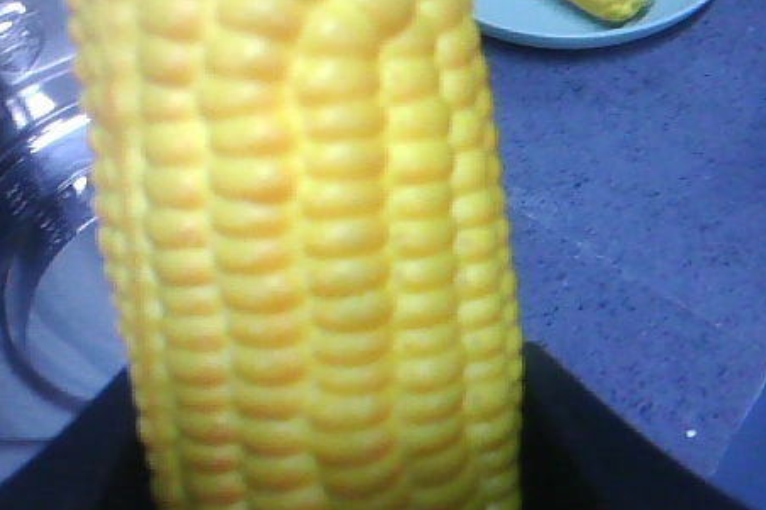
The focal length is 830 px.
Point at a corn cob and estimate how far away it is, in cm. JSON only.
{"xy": [287, 97], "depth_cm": 7.9}
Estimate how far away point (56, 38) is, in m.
0.35
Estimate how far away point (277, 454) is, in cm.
8.4
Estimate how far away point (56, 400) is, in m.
0.36
